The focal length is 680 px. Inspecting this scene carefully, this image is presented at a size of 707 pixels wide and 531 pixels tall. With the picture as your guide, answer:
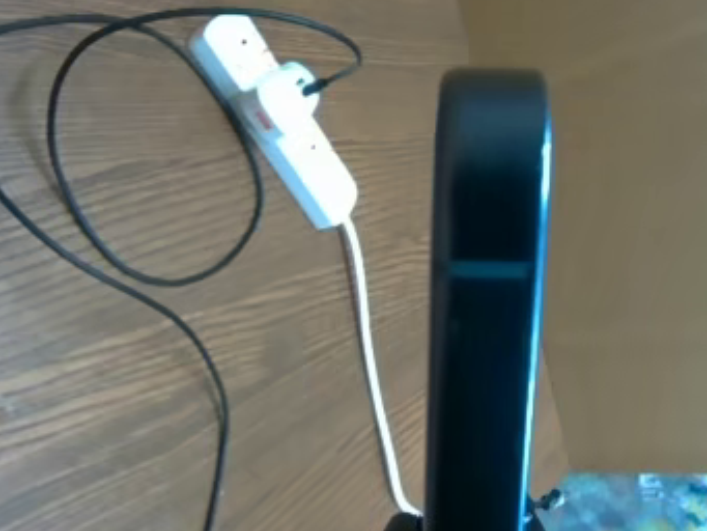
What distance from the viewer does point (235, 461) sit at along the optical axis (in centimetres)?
55.0

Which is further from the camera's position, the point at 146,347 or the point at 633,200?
the point at 633,200

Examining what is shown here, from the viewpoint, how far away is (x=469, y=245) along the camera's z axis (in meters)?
0.062

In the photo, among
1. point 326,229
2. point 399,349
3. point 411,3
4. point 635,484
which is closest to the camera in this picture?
point 326,229

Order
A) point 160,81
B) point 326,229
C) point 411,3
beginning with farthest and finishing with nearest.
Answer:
point 411,3
point 326,229
point 160,81

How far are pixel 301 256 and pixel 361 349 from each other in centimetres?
11.8

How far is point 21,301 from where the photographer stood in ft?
1.485

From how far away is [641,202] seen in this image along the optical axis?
889 millimetres

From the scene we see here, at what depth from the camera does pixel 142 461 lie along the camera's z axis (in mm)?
490

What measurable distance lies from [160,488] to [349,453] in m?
0.206

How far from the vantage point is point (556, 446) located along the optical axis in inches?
39.67

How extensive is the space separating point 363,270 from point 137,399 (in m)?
0.287

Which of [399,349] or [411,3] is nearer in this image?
[399,349]

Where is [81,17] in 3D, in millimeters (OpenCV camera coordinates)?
(-192, -177, 521)

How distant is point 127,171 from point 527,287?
50.4 centimetres

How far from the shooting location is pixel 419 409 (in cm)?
74.8

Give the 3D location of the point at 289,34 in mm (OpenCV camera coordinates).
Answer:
(-61, -228, 695)

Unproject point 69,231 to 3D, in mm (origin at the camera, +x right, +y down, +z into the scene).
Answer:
(-191, -22, 485)

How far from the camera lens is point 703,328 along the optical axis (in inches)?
34.35

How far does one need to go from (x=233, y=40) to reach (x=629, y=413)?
753 mm

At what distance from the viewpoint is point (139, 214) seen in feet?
1.736

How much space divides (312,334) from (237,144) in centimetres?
18.4

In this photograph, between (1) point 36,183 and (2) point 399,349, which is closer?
(1) point 36,183
